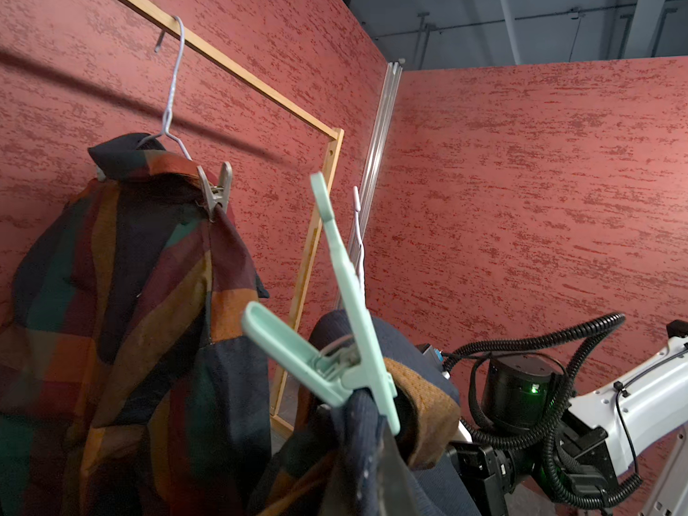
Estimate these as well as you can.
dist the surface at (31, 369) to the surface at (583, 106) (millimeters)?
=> Around 1059 mm.
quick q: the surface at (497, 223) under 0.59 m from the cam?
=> Nope.
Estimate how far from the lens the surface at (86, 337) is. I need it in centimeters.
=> I'd estimate 38.6 cm.
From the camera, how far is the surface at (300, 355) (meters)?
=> About 0.086 m from the camera.
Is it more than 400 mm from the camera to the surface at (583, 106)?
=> Yep.
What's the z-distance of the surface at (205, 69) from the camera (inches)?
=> About 22.1 in.
